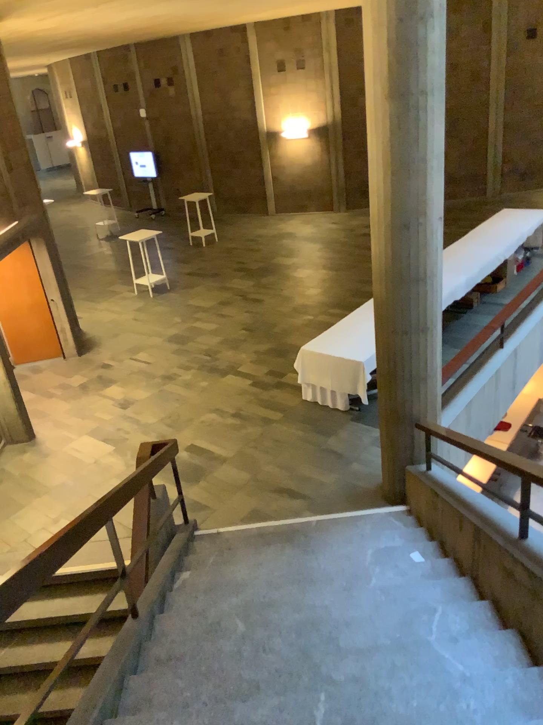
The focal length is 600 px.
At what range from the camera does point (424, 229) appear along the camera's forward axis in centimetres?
436

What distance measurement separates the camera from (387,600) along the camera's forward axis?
3.44 metres

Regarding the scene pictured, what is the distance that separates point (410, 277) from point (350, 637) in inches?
101

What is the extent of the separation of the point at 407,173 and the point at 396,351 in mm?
1367

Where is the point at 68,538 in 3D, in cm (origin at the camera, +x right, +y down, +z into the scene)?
(-85, 77, 250)

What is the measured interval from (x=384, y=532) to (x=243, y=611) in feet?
5.18

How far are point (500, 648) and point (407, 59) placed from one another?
3.47 meters

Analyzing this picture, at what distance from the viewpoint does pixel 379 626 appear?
3131 mm

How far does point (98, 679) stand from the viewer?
104 inches

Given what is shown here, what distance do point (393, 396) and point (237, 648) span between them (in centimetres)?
247

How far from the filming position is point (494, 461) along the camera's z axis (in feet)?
10.4

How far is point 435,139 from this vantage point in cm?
411

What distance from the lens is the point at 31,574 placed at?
2094mm

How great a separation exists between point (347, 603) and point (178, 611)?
1.03 meters

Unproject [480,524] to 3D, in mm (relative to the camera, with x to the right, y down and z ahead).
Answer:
(1170, 940, 3318)

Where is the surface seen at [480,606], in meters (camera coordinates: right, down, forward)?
(1.15, 1.37, 3.25)

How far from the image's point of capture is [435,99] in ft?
13.1

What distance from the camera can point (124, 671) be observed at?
3.02 m
